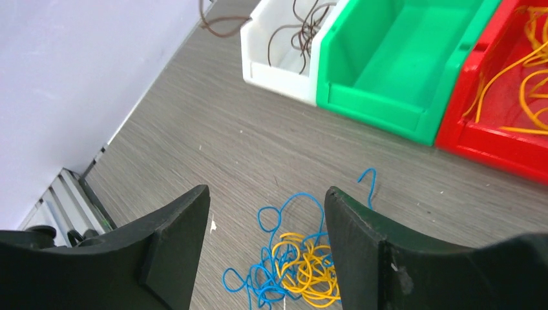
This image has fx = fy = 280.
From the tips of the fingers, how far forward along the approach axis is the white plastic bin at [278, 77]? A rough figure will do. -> About 200 millimetres
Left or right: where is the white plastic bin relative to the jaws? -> Right
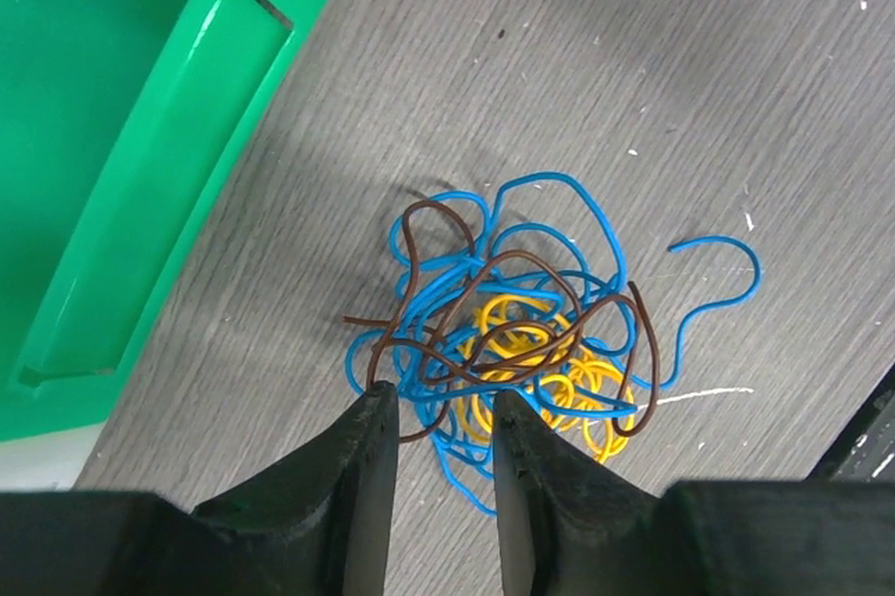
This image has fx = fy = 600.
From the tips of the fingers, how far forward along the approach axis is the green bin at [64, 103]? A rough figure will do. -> About 54 millimetres
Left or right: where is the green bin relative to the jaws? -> Left
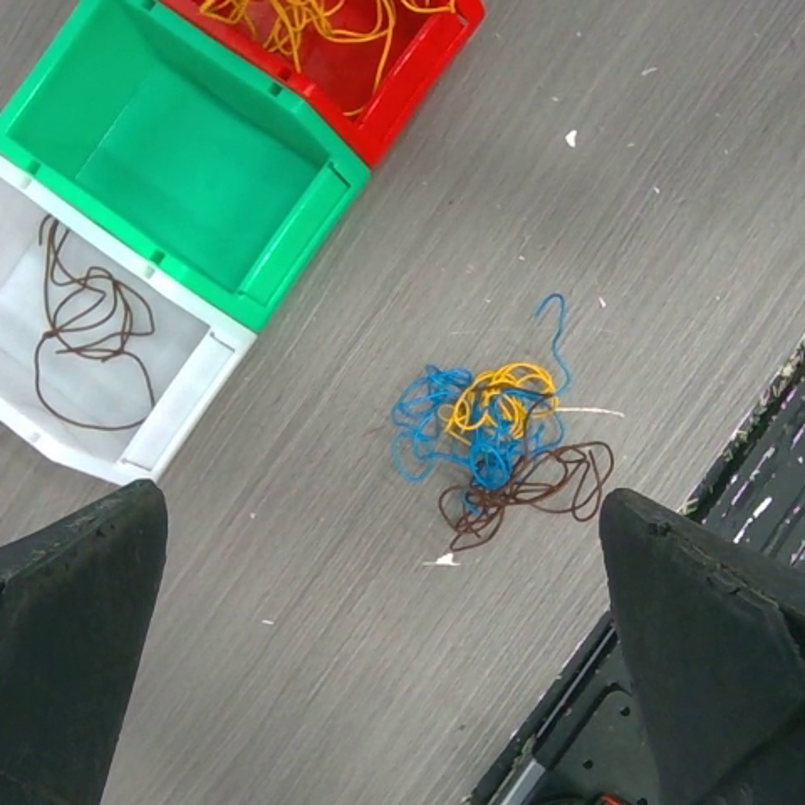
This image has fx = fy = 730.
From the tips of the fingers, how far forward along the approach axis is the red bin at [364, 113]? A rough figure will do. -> About 321 millimetres
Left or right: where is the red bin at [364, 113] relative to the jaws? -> Left
